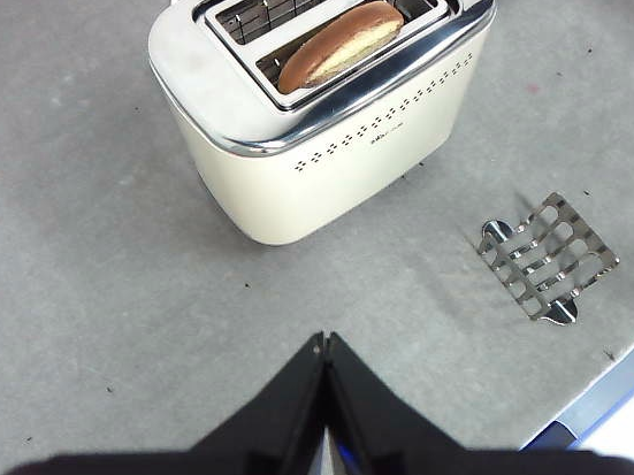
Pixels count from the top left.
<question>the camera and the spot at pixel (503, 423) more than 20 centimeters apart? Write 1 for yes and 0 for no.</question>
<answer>1</answer>
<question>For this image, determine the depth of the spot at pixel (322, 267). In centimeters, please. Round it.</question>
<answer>50</answer>
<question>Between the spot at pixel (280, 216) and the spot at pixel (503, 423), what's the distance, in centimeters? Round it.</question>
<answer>26</answer>
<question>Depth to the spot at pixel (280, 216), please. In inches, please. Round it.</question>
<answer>17</answer>
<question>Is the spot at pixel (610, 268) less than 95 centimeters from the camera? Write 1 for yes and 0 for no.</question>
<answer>1</answer>
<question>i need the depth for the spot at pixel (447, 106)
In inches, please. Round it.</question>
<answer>18</answer>
